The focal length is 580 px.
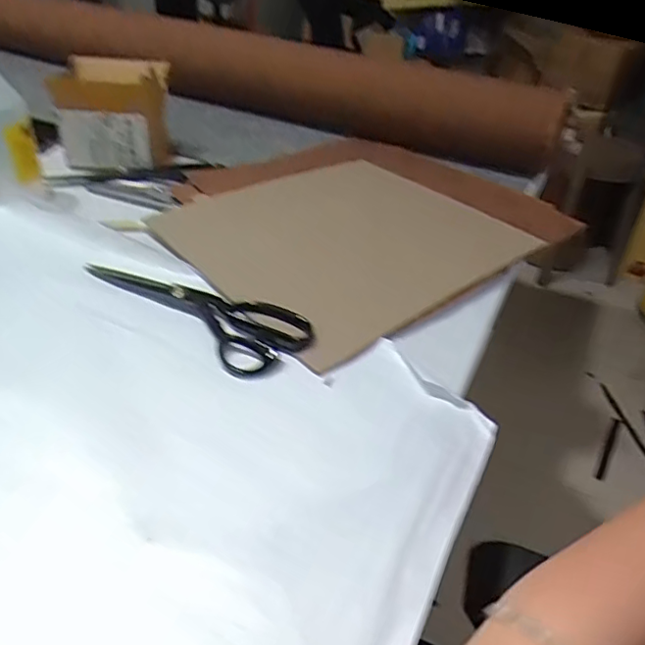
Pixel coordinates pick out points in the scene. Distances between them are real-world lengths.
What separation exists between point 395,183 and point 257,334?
39.6cm

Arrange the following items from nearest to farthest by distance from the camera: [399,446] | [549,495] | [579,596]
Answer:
[579,596] → [399,446] → [549,495]

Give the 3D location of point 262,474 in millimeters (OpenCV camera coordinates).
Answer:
(-43, 110, 415)

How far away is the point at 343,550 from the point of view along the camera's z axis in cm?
37.4

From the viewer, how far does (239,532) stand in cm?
37.9

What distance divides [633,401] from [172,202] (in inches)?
57.52

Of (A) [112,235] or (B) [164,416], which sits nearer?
(B) [164,416]

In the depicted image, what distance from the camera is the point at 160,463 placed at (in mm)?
414

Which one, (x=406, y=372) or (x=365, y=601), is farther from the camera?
(x=406, y=372)

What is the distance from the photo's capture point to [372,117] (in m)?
0.934

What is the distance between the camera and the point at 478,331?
0.567 meters

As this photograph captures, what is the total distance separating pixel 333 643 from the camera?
326 mm

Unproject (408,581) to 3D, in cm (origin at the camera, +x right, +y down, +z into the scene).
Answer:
(5.3, 16.0, 35.5)

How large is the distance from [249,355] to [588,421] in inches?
52.44

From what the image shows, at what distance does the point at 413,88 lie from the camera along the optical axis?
0.781 m

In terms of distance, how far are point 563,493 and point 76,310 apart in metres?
1.164

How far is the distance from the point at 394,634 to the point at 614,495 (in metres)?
1.178

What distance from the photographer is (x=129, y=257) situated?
0.612 m

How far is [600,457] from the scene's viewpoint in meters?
1.372

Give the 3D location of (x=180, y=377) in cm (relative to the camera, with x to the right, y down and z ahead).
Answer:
(-11.9, 4.6, 48.3)

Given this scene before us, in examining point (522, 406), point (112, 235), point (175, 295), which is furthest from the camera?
point (522, 406)

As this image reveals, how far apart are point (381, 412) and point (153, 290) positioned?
0.842 feet

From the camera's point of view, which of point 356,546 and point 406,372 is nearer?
point 356,546
